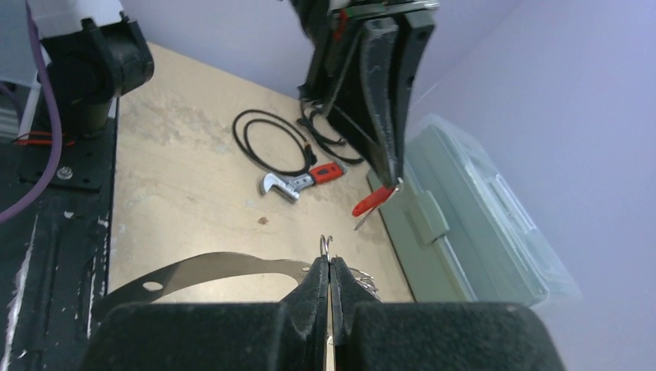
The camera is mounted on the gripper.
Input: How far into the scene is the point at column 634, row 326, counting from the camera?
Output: ~57.5 cm
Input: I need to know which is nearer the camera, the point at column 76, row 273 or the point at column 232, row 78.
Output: the point at column 76, row 273
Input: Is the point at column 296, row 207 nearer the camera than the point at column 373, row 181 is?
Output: yep
